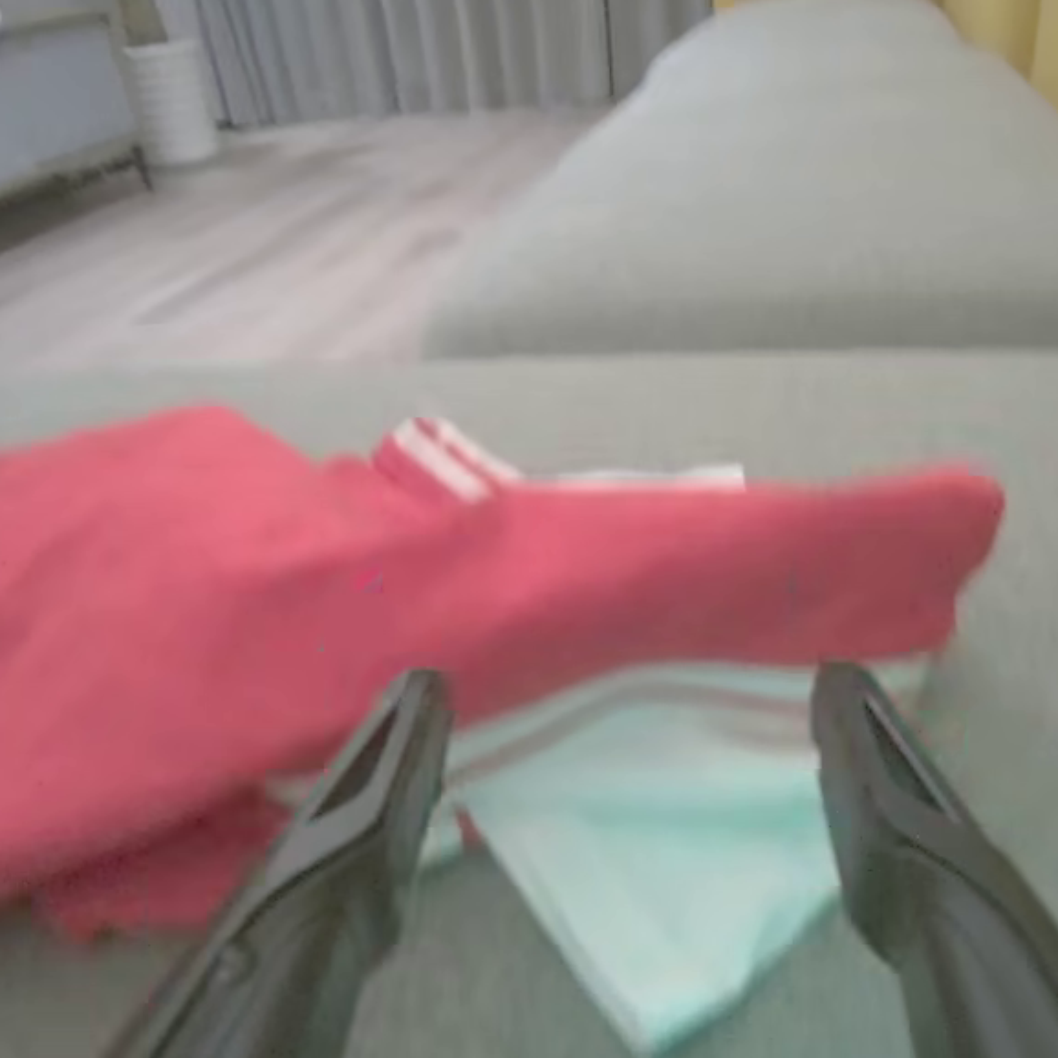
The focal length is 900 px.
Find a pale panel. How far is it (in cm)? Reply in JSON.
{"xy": [652, 879], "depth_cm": 17.5}
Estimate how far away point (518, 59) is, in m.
3.451
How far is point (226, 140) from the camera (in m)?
3.504
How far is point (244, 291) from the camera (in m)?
1.866
